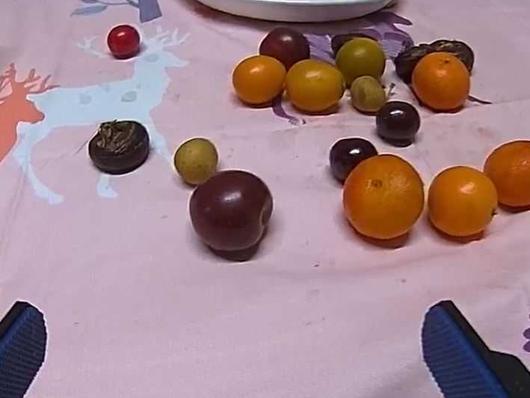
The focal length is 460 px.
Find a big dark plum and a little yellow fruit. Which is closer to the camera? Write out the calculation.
Big dark plum: pixel (231, 212), depth ≈ 21.3 cm
Little yellow fruit: pixel (195, 160), depth ≈ 25.8 cm
Comparison: 21.3 < 25.8
Closer to the camera: big dark plum
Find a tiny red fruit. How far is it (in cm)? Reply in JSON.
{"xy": [124, 40], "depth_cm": 38.3}
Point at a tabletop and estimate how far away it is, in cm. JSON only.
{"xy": [210, 360], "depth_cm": 17.9}
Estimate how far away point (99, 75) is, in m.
0.369
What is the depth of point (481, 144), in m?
0.286
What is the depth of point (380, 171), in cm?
22.1
